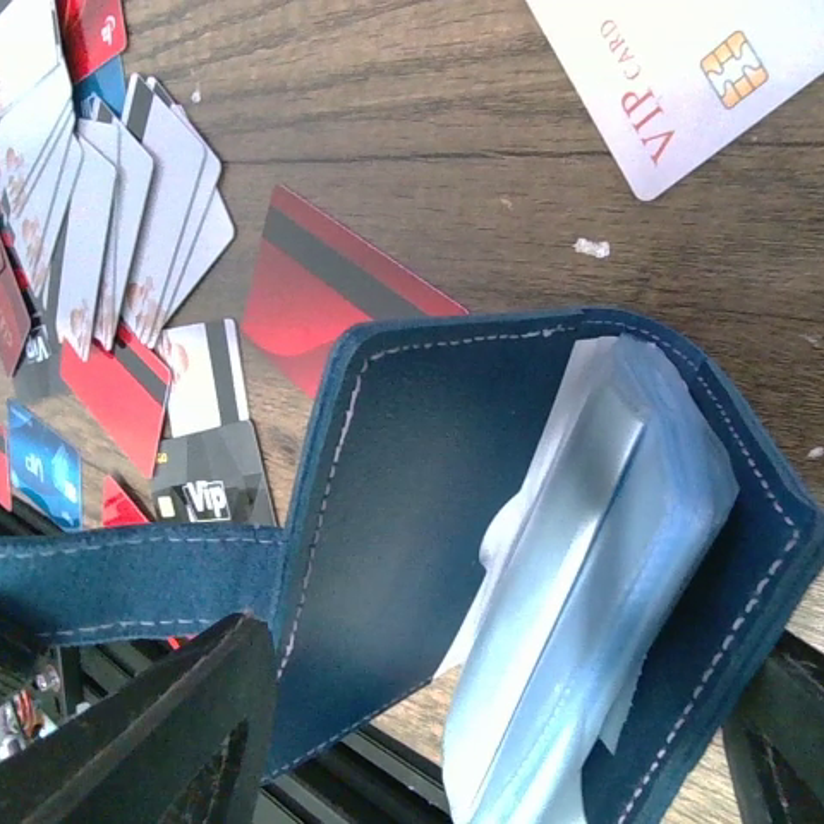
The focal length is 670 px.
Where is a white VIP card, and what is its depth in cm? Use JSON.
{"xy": [206, 399], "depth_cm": 24.7}
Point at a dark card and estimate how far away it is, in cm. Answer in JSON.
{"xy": [210, 476], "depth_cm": 25.4}
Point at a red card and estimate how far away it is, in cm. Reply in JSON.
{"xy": [321, 282], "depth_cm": 20.0}
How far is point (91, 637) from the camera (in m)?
0.096
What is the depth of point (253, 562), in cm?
9.8
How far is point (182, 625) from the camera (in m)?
0.099
